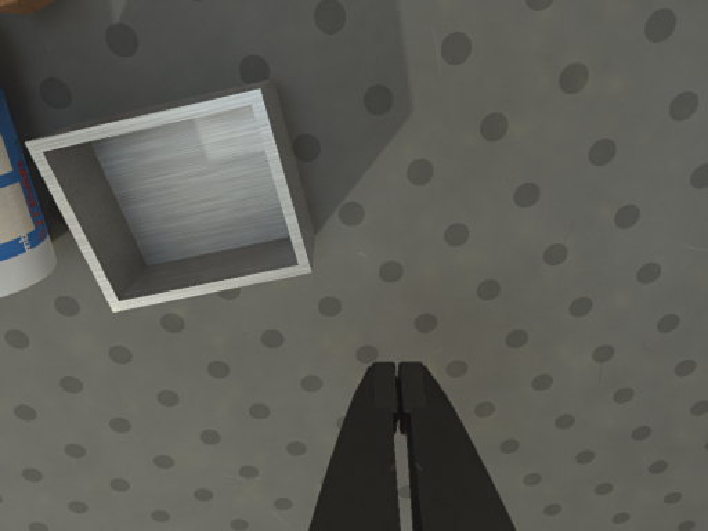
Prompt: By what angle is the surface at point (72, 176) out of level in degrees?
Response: 90 degrees

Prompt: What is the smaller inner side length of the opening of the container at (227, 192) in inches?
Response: 2.7 inches

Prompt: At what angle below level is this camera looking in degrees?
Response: 63 degrees

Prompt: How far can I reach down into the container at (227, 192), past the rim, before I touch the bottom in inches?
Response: 1.4 inches

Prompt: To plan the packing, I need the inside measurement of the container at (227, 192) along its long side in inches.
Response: 3.2 inches

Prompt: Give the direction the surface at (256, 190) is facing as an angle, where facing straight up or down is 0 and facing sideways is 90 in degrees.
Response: 0 degrees

